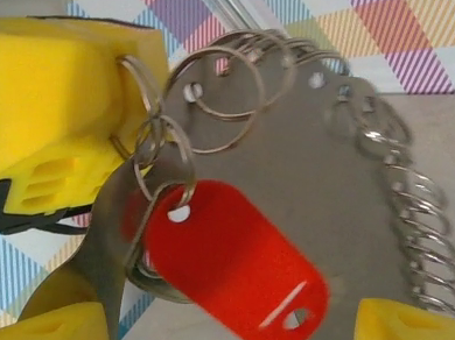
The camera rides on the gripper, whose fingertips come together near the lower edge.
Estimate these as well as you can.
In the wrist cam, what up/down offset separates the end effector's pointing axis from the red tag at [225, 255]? 1.0 centimetres up
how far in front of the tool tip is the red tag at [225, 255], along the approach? 0.9 centimetres
